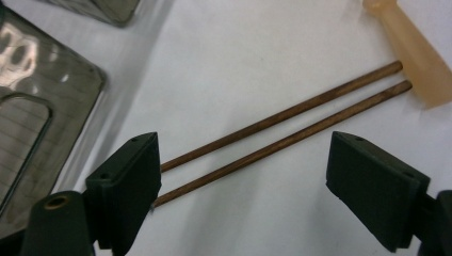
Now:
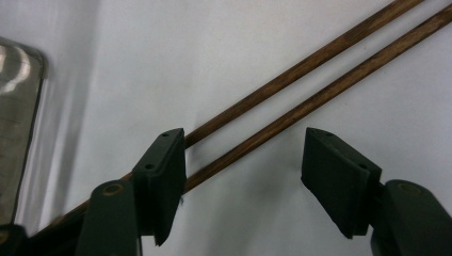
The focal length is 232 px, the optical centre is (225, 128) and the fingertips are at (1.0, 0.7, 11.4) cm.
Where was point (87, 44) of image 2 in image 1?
[139, 71]
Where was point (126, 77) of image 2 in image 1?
[162, 99]
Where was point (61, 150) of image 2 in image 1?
[100, 145]
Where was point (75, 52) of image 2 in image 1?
[128, 76]
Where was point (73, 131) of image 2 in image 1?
[112, 132]
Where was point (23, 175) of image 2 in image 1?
[67, 159]
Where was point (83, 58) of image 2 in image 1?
[134, 80]
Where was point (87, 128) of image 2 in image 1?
[124, 131]
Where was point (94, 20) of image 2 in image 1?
[147, 56]
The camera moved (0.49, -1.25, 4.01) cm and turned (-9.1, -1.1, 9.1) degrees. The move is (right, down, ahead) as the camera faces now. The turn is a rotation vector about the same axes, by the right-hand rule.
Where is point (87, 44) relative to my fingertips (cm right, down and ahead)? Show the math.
Same point in image 1: (139, 71)
Lens distortion: small
Corrected for the turn = (139, 71) rotated by (9.1, 1.1, -9.1) degrees = (129, 46)
Shift in x = 129 − 87 = 42 px
Pixels from centre = 129 − 225 = -96 px
Depth = (focal length × move right − pixels from centre × move ahead) / shift = (232 × 0.49 − (-96) × 4.01) / 42 = (113.68 − (-384.96)) / 42 = 498.64 / 42 = 11.9 cm
Right of the camera ≈ -7.2 cm
Down from the camera ≈ -4.4 cm
From the fingertips = (right, down, depth) − fingertips = (-7.2, -4.4, 11.9) − (1.0, 0.7, 11.4) = (-8.2, -5.1, 0.5) cm
Would closing now pinch that exact spot? no
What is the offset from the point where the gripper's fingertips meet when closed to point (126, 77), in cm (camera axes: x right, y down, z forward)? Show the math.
Same point in image 1: (162, 99)
Lens distortion: small
Corrected for the turn = (162, 99) rotated by (9.1, 1.1, -9.1) degrees = (158, 71)
Shift in x = 158 − 126 = 32 px
Pixels from centre = 158 − 225 = -67 px
Depth = (focal length × move right − pixels from centre × move ahead) / shift = (232 × 0.49 − (-67) × 4.01) / 32 = (113.68 − (-268.67)) / 32 = 382.35 / 32 = 11.9 cm
Right of the camera = (x − centre x) × depth / focal length = (126 − 225) × 11.9 / 232 = -5.1 cm
Down from the camera = (y − centre y) × depth / focal length = (77 − 128) × 11.9 / 232 = -2.6 cm
From the fingertips = (right, down, depth) − fingertips = (-5.1, -2.6, 11.9) − (1.0, 0.7, 11.4) = (-6.1, -3.3, 0.5) cm
Would closing now pinch that exact spot? no
